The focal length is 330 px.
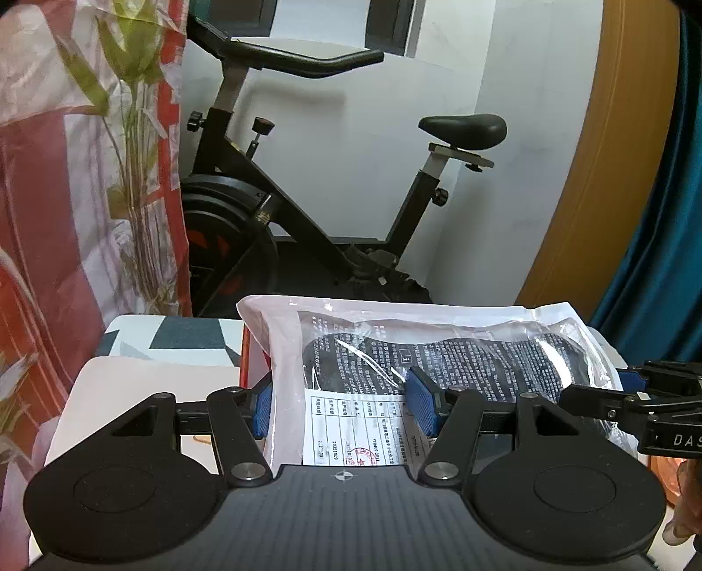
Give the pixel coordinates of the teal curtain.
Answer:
[658, 219]

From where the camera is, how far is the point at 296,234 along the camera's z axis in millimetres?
898

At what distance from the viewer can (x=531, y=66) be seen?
2.160 feet

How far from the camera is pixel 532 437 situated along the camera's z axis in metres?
0.064

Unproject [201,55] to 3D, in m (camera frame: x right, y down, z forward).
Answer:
(-0.446, -0.750, 0.741)

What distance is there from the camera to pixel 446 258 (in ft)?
4.069

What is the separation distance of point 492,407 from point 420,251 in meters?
1.280

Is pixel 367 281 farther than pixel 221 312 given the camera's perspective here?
No

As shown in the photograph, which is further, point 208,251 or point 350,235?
point 350,235

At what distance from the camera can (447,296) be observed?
1.228 m

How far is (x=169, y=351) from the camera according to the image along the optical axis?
39.5cm

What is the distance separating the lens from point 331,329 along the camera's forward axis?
0.534ft

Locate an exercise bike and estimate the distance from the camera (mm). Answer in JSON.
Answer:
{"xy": [298, 219], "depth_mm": 874}

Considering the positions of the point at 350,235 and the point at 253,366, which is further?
the point at 350,235

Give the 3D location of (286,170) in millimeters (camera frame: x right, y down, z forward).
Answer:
(-198, -426, 1043)

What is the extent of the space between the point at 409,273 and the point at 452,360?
1.255 meters

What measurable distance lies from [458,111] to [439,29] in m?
0.317

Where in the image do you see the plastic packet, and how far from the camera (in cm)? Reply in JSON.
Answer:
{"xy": [421, 352], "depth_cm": 16.5}

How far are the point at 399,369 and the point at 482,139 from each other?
0.781 m

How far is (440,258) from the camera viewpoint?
1293 mm
